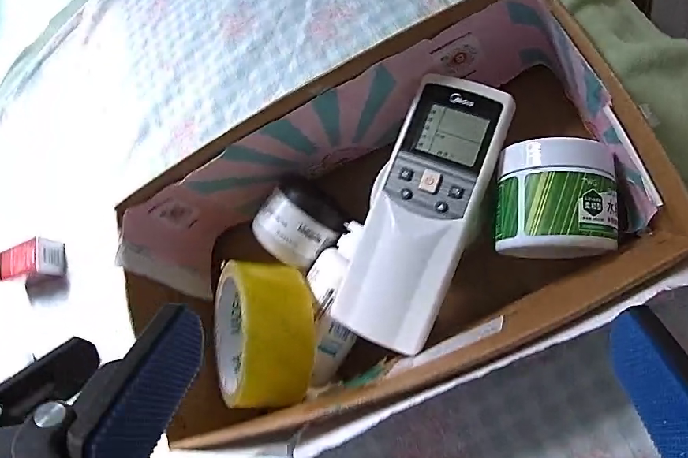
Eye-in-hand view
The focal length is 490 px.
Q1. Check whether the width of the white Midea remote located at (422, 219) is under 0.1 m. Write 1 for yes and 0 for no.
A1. 1

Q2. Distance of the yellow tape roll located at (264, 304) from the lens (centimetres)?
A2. 26.3

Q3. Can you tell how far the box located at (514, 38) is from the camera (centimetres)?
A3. 28.6

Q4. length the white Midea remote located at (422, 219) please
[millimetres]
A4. 155

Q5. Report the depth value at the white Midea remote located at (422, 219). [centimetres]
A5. 26.3

